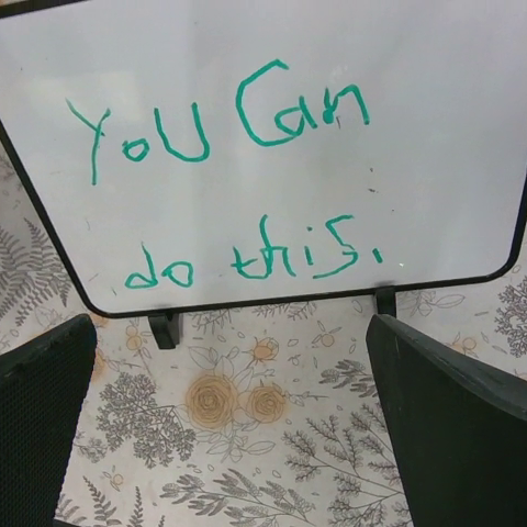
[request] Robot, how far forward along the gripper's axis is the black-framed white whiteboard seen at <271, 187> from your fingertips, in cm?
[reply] 13.5
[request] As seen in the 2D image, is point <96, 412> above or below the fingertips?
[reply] below
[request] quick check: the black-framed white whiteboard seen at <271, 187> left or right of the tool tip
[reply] right
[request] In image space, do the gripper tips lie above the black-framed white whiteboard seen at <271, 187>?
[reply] no
